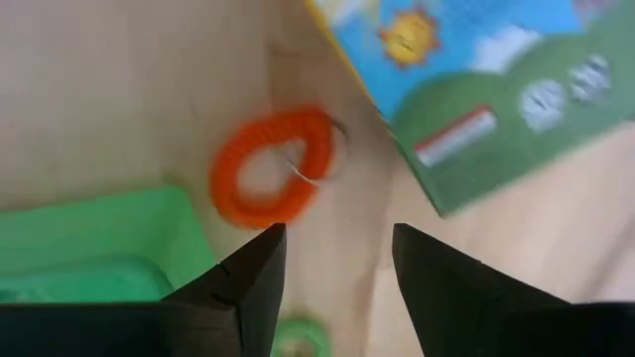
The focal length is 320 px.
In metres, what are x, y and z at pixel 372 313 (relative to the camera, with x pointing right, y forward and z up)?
(0.034, 0.192, -0.080)

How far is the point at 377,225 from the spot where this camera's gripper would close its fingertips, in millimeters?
50

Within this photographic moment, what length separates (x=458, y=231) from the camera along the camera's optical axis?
0.527ft

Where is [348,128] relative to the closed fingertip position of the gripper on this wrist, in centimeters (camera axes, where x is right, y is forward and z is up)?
(0.2, 1.8, 3.9)

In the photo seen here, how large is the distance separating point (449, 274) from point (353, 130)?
0.070 meters

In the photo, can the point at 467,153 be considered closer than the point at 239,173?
Yes

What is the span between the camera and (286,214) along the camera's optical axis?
14.2 centimetres

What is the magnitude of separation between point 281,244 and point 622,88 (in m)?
0.114

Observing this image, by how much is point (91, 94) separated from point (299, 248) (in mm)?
106

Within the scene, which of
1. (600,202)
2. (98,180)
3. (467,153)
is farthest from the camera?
(600,202)

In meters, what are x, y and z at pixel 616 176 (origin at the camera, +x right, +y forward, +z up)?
(0.140, 0.149, 0.002)

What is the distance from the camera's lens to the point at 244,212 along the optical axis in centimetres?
13.9

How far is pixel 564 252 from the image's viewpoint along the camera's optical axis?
0.573 feet

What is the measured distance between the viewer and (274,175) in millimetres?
136

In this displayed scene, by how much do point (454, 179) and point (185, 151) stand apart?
10.2 cm

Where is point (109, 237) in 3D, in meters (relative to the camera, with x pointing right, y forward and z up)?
(-0.090, 0.139, -0.025)

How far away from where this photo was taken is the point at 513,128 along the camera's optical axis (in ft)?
0.339

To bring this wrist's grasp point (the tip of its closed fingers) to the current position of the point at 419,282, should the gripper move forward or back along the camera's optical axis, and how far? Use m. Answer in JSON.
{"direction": "back", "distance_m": 0.022}

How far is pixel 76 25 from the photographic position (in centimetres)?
10.1

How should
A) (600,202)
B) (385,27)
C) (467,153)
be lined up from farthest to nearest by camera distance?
(600,202) > (467,153) > (385,27)

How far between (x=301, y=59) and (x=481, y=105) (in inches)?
2.38

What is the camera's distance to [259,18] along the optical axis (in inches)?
4.08

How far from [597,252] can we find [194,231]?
213 millimetres

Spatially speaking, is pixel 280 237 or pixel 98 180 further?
pixel 98 180

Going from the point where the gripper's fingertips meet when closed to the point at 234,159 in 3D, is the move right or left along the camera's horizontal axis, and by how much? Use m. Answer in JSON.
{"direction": "left", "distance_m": 0.042}

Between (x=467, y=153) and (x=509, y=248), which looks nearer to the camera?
(x=467, y=153)

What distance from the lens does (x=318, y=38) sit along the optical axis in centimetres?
10.8
